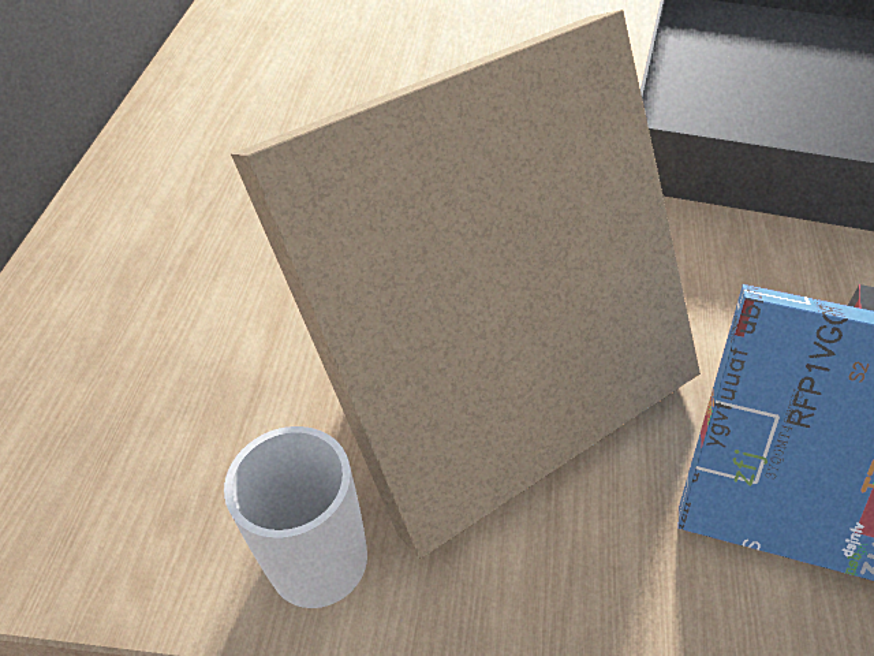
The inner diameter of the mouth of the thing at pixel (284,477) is 0.040 m.
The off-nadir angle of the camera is 40°.
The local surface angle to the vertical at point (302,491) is 1°.
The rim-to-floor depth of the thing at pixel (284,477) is 0.069 m.
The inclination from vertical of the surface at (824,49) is 90°.
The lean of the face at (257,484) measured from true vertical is 0°.
